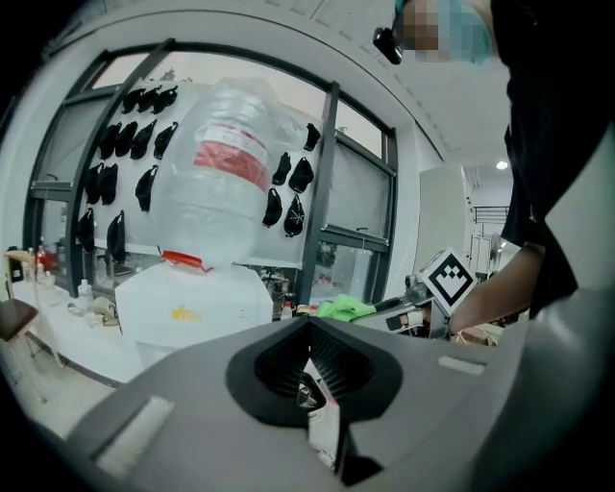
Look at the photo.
**Which of the surface at (x=202, y=250) or the surface at (x=403, y=322) is the shorter distance from the camera?**
the surface at (x=403, y=322)

**What's the camera depth reading for the surface at (x=405, y=326)?**
about 172 mm

**How far away does the surface at (x=304, y=159) sit from the point where this was shot?**
about 954 mm

**Estimate the camera's range to the surface at (x=219, y=282).**
about 261 mm

**The surface at (x=299, y=365): more than 40 mm from the lens or not? Write 1 for yes and 0 for no.**
1

